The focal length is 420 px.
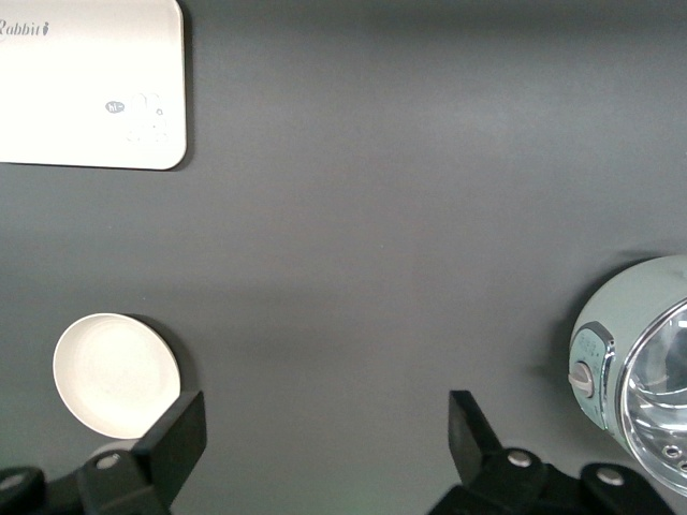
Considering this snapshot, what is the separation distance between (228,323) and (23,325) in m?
0.332

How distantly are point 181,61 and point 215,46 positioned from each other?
0.048 meters

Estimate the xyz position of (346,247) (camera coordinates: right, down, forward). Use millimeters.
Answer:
(0, -16, 557)

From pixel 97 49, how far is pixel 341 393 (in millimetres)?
571

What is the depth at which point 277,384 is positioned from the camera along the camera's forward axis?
60.8cm

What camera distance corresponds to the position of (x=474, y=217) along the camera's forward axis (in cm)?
53.1

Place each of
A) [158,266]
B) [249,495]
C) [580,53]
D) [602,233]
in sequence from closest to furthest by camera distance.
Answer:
1. [580,53]
2. [602,233]
3. [158,266]
4. [249,495]

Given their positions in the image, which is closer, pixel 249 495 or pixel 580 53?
pixel 580 53

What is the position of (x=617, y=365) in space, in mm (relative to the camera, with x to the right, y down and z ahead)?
(281, 110, 427)

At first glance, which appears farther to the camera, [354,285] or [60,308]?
[60,308]

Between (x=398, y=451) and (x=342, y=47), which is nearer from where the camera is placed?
(x=342, y=47)

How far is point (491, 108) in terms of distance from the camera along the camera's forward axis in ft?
1.653

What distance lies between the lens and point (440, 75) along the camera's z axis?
50.3 centimetres

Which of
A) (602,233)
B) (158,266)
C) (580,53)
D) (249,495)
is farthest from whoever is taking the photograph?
(249,495)

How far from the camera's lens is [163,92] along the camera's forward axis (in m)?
0.541

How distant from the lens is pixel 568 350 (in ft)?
1.811

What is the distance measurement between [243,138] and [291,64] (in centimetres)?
11.2

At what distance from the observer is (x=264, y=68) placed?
20.59 inches

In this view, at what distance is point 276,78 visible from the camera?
524 mm

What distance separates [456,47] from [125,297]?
56.5 cm

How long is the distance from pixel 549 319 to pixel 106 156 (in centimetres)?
63.8

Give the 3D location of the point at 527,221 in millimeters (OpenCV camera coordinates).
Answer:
(230, -48, 525)

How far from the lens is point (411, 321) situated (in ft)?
1.861
